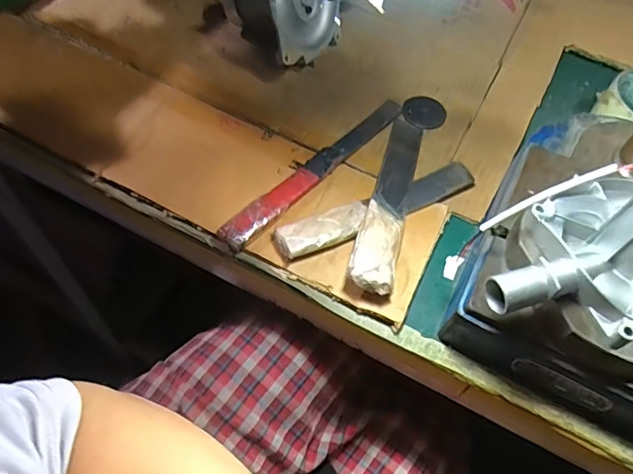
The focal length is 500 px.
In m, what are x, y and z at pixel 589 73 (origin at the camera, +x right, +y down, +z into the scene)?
(0.292, -0.175, 0.538)

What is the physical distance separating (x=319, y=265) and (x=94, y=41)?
0.349 meters

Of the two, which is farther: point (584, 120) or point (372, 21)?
point (372, 21)

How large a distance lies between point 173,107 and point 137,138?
49 mm

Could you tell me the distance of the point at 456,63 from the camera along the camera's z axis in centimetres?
52.9

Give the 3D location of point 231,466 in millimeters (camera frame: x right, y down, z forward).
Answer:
(-35, 94, 206)

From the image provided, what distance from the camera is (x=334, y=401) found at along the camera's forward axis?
45.9 cm

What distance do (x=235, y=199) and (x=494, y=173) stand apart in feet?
0.754

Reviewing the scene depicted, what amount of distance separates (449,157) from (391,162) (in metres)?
0.062

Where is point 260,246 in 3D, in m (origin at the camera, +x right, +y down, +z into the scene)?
(-0.044, 0.007, 0.396)

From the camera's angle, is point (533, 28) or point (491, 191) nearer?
point (491, 191)

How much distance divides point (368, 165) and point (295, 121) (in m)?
0.083

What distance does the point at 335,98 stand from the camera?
0.490 metres

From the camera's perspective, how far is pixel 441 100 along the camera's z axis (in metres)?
0.498

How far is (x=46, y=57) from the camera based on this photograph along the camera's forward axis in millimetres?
503

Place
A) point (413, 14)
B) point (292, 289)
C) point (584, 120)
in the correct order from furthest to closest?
1. point (413, 14)
2. point (584, 120)
3. point (292, 289)

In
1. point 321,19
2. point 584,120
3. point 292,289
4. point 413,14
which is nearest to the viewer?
point 292,289

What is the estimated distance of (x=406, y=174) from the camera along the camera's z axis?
1.447 ft

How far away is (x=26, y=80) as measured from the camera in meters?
0.483

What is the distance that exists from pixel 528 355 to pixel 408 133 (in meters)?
0.226

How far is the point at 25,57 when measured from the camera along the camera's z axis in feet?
1.638

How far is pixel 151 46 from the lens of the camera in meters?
0.526

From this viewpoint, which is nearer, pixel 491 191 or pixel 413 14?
pixel 491 191
